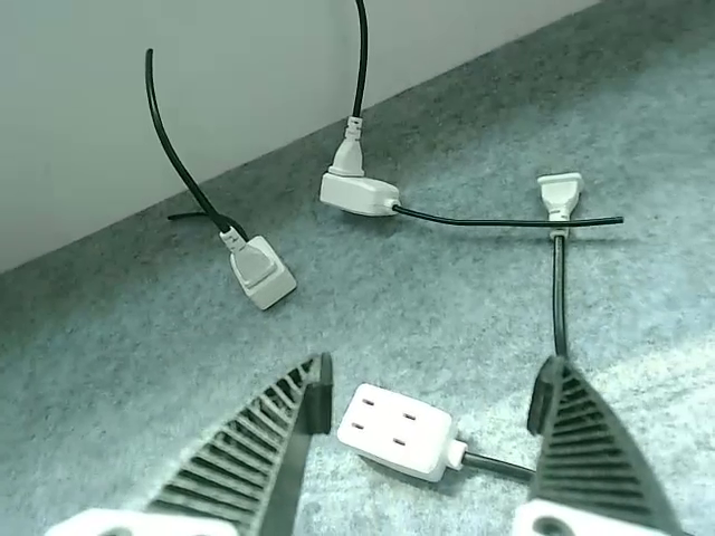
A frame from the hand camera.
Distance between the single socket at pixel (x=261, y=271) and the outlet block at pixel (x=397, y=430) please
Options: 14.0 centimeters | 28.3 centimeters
14.0 centimeters
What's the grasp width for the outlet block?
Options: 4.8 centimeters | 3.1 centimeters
3.1 centimeters
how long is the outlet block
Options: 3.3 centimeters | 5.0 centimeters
5.0 centimeters
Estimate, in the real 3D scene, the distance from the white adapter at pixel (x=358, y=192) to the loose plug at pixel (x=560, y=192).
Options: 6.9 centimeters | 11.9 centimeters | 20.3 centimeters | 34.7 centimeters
11.9 centimeters
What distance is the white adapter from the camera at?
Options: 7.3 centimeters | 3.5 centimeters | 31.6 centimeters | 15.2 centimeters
31.6 centimeters
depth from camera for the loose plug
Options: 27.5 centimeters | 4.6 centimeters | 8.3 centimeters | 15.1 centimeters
27.5 centimeters
